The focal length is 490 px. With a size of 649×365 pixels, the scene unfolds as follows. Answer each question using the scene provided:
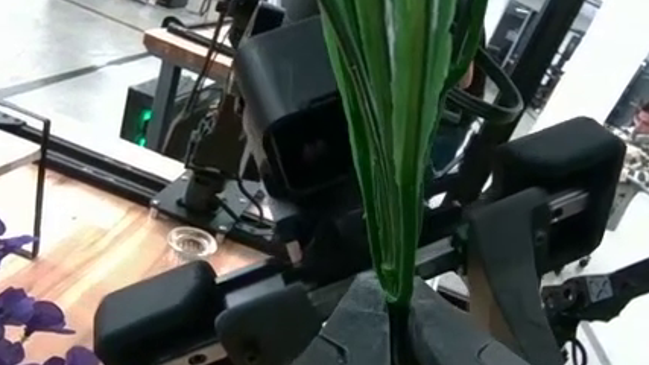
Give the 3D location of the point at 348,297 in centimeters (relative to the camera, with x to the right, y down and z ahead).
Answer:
(0.5, 2.2, 9.2)

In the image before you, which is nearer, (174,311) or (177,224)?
(174,311)

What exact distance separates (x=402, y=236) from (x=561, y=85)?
4793 mm

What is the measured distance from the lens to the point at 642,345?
2819mm

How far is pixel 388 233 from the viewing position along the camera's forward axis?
0.096m

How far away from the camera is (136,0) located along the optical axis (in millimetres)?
5143

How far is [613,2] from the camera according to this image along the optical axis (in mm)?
4050

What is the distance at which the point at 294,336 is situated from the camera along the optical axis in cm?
15.0

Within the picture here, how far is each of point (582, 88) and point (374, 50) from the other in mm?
4801

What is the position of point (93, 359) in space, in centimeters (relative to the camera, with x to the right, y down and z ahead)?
(-10.3, 7.9, 21.9)

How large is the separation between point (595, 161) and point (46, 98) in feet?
10.351

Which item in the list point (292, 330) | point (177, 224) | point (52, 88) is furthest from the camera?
point (52, 88)

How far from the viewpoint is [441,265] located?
18.0 cm

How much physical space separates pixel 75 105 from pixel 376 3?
316.3 cm

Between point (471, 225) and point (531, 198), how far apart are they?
0.022 m

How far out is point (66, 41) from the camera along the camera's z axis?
3.757m

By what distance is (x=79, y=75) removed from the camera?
330.8cm

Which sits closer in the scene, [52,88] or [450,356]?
[450,356]

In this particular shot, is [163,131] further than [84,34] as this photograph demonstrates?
No

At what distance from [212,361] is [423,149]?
4.37 inches

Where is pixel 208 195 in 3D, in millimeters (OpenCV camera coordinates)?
(-175, 21, 763)

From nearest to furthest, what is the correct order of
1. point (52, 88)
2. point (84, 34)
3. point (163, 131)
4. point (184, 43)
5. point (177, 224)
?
point (177, 224), point (184, 43), point (163, 131), point (52, 88), point (84, 34)

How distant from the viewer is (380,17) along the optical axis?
0.280 ft
